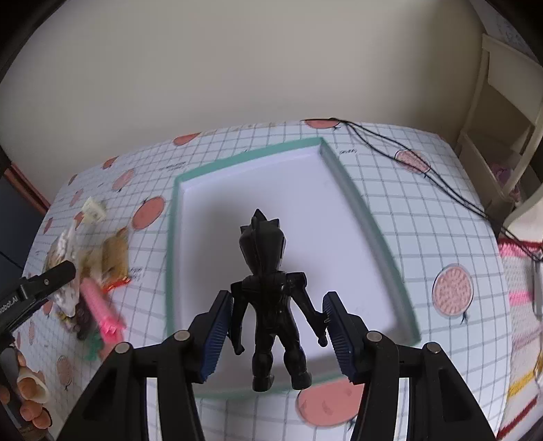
Okay, pixel <137, 312> versus pixel <380, 129>: which one's closer to the camera?
Answer: Pixel <137, 312>
Which of these two is further from the camera: pixel <341, 109>, pixel <355, 197>?
Answer: Pixel <341, 109>
Find the real distance, not the image one, between pixel <355, 197> and pixel <137, 312>.
Answer: 30.4 centimeters
How far into the scene is pixel <314, 266>, counting from the camera?
Answer: 21.2 centimeters
Which has more distance from the camera: pixel <201, 116> or pixel <397, 228>?
Answer: Pixel <201, 116>
How much is the distance from pixel <314, 266> to pixel <201, 116>?
Answer: 40.2 centimeters
